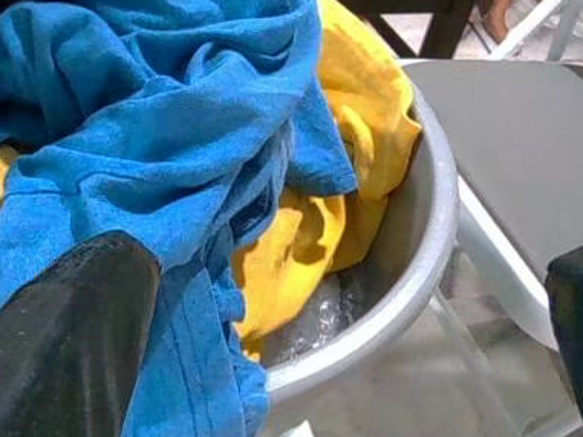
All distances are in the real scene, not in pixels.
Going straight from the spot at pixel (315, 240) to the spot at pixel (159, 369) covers 178 mm.
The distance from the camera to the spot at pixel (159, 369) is 210 mm.
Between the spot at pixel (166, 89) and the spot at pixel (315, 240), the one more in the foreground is the spot at pixel (166, 89).
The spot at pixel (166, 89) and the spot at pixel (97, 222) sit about 61 mm from each other.
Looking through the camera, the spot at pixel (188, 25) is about 259 mm away.
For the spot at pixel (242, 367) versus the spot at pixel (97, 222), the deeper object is the spot at pixel (242, 367).
